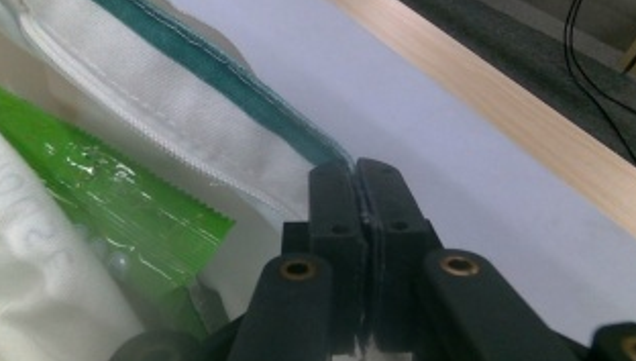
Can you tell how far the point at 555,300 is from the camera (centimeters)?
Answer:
Approximately 26.4cm.
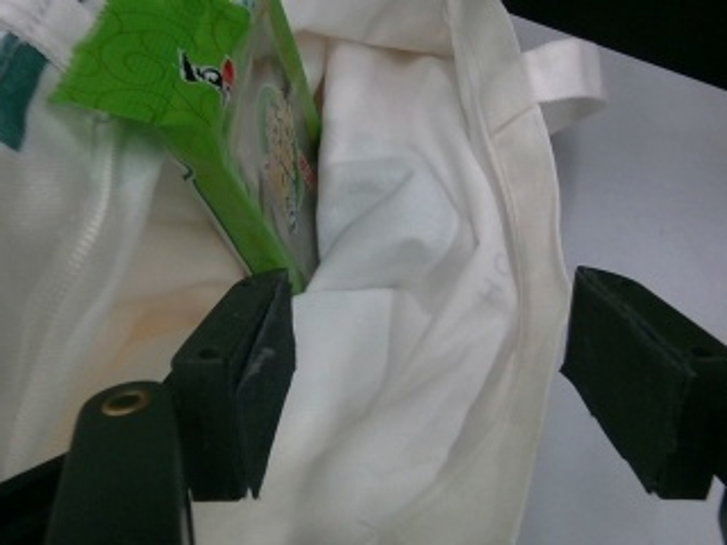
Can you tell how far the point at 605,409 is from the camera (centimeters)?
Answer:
Approximately 8.6cm.
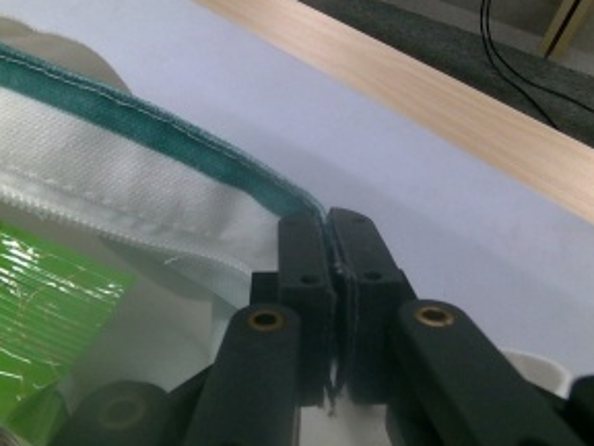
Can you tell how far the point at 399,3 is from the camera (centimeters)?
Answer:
Approximately 147.5cm.
